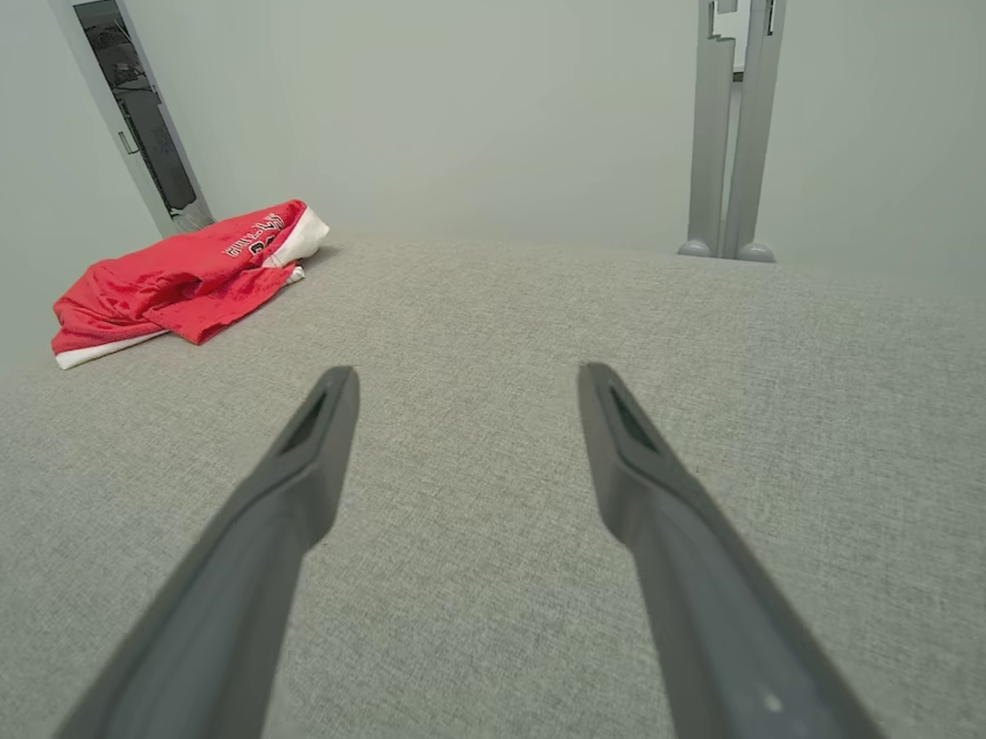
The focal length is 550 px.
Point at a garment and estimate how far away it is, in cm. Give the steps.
Pixel: (181, 279)
Endpoints: (58, 331), (319, 247)
Span in the image = √((319 - 58)² + (331 - 247)²) = 274 px
True span ≈ 21.6 cm
Depth = focal length · true span / span in the image = 550 · 21.6 / 274 = 43.4 cm
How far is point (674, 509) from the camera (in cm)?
7.5
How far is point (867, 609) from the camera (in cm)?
16.6
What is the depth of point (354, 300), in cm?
41.0
